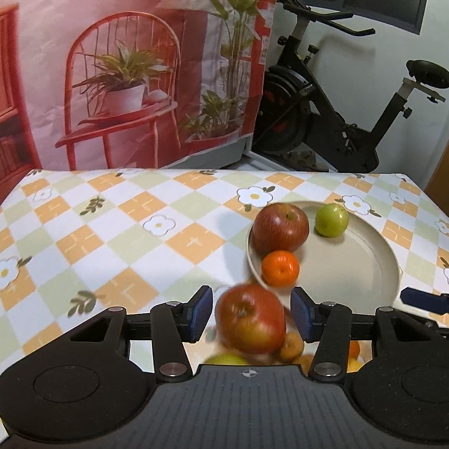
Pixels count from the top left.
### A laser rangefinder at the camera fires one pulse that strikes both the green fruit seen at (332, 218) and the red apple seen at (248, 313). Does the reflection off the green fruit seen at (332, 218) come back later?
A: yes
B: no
A

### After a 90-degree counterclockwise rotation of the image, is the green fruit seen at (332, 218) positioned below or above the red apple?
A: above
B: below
A

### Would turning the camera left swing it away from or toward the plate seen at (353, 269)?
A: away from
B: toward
A

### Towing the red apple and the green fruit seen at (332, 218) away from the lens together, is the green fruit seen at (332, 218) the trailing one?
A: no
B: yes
A

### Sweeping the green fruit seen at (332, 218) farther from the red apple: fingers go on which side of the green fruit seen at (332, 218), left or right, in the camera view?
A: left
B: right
A

